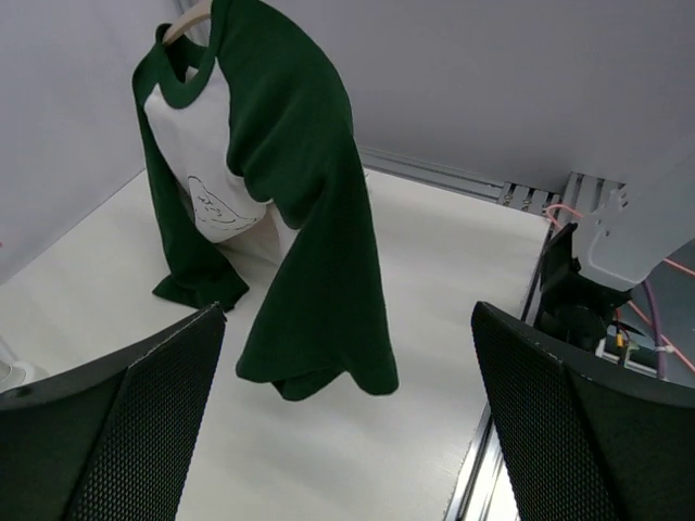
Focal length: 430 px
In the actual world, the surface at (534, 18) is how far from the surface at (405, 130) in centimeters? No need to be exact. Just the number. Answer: 27
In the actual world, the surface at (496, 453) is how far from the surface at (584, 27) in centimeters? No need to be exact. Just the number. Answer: 53
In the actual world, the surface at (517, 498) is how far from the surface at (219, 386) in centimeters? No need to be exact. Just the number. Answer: 45
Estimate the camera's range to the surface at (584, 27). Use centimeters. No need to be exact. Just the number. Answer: 54
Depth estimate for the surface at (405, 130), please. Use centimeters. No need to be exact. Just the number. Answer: 76
